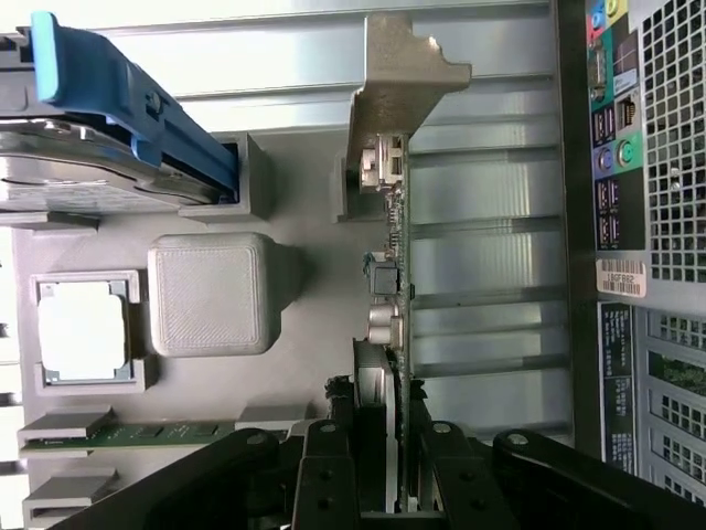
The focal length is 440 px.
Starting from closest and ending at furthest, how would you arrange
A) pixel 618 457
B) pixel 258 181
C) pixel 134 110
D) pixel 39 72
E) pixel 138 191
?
pixel 39 72 → pixel 134 110 → pixel 138 191 → pixel 258 181 → pixel 618 457

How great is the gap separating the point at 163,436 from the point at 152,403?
23 millimetres

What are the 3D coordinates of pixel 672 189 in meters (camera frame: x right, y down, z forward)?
(0.130, -0.033, 0.174)

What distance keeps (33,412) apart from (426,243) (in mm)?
238

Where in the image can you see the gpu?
(399,244)

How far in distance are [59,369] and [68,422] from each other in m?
0.028

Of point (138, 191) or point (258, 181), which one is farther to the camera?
point (258, 181)

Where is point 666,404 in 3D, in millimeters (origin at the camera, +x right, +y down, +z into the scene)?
(155, 66, 211)

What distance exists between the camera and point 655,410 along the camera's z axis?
219 millimetres

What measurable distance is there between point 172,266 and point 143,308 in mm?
157

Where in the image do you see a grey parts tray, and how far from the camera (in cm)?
[310,366], 24.2 cm

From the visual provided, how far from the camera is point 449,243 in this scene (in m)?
0.243

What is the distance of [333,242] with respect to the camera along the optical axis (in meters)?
0.239

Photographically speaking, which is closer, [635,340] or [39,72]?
[39,72]

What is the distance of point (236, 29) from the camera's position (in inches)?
9.35

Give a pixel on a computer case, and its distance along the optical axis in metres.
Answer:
[662, 166], 0.179 metres

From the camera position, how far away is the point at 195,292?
0.322ft

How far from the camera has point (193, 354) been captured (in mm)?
101

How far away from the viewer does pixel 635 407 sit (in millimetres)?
233

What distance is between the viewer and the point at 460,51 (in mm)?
237
